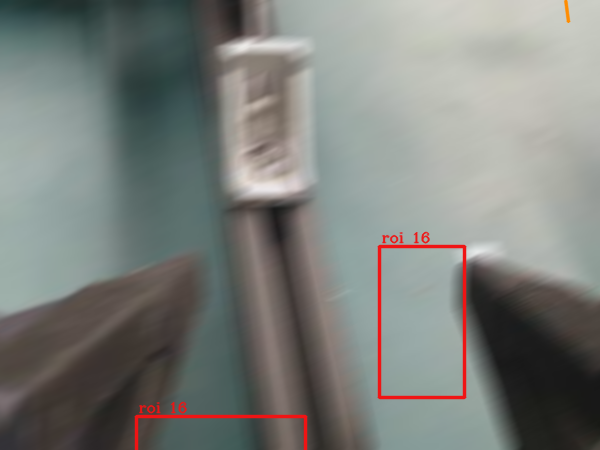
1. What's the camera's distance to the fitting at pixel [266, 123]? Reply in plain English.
Looking through the camera, the fitting at pixel [266, 123] is about 8 inches away.
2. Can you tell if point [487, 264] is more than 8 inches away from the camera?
No.
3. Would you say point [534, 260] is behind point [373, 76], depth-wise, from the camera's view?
No.
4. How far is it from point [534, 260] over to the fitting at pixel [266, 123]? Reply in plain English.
The actual distance between point [534, 260] and the fitting at pixel [266, 123] is close to 4 inches.
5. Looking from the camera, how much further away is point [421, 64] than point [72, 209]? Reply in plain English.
Behind point [72, 209], at a greater camera distance, sits point [421, 64], by 3 inches.
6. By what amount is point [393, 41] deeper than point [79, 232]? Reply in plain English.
Behind point [79, 232], at a greater camera distance, sits point [393, 41], by 4 inches.
